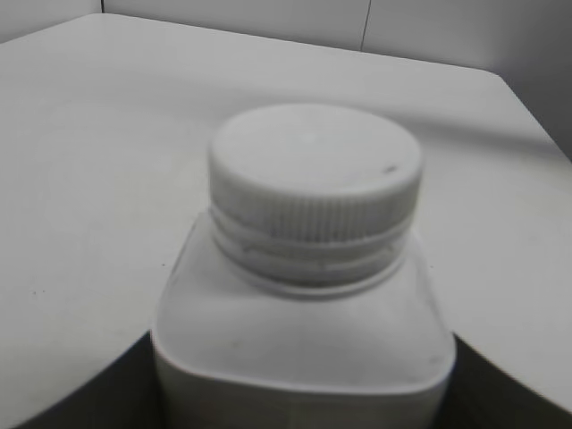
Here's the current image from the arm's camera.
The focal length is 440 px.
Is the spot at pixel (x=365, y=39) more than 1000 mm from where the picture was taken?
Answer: No.
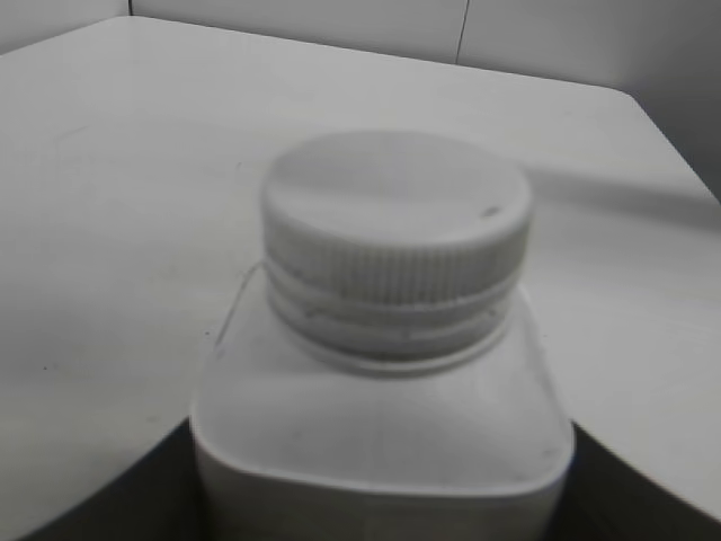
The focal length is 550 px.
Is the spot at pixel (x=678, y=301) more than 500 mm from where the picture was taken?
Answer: No.
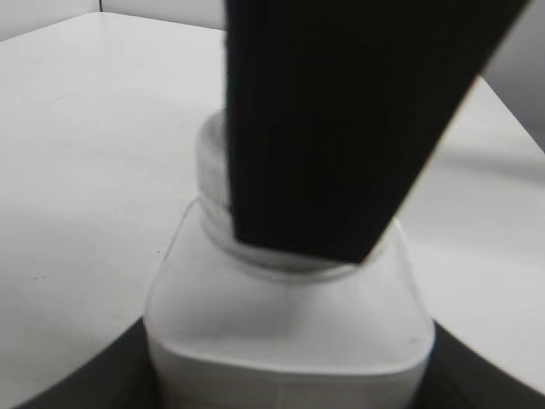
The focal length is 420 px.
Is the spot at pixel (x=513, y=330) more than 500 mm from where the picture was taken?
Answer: No.
